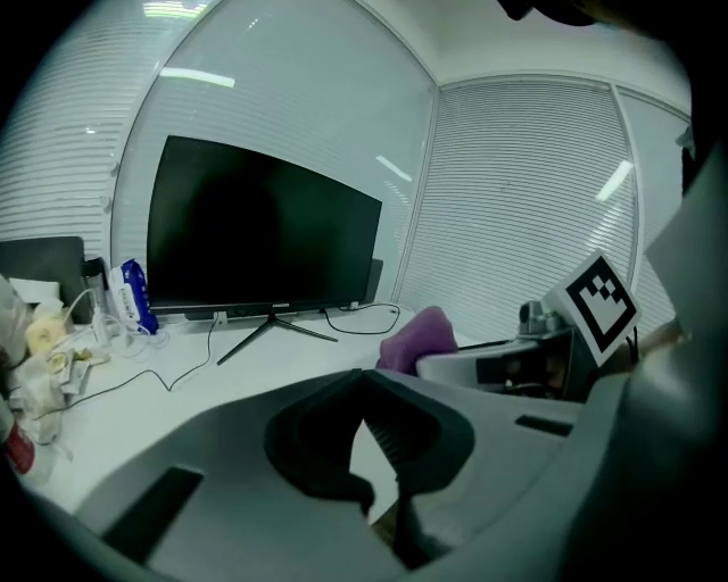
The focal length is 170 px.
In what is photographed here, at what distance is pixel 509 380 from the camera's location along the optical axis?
0.303 ft

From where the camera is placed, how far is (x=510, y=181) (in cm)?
62.9

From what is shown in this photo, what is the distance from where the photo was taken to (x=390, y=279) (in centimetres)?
104.1

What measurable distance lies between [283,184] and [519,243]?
985 mm

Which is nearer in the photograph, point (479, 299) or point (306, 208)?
point (306, 208)

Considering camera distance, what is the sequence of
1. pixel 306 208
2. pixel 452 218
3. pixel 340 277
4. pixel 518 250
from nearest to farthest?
pixel 306 208 → pixel 340 277 → pixel 518 250 → pixel 452 218

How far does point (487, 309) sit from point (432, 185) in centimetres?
79.2

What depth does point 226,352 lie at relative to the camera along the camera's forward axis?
34.1 cm

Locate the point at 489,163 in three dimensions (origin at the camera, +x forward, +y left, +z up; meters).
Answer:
(0.681, -0.679, 0.695)

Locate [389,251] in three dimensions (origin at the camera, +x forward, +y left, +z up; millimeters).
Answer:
(951, -142, 220)

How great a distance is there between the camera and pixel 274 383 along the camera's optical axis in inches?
12.29

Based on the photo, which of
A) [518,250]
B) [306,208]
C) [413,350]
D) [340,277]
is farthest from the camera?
[518,250]

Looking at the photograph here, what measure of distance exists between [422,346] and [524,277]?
0.870 m

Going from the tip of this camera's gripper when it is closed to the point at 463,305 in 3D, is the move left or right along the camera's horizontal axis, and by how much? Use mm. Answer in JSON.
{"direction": "right", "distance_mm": 530}

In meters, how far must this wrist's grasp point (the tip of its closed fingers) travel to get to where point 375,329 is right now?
0.581

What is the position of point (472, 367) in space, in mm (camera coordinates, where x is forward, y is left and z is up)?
(108, -79, -57)

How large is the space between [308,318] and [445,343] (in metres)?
0.556

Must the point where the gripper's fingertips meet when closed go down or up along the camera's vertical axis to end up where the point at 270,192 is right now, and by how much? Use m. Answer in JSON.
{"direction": "up", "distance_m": 0.278}

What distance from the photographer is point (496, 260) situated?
2.399ft

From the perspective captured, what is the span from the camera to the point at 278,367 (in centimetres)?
35.9

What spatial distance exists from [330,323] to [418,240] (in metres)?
0.746

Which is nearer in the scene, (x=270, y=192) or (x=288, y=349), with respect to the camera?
(x=270, y=192)

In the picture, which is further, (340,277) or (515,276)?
(515,276)

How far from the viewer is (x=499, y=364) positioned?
0.097 m

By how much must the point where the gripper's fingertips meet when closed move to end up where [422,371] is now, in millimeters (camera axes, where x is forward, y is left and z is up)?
(26, -42, -16)

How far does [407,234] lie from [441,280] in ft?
1.138

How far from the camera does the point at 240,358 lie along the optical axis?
34.2cm
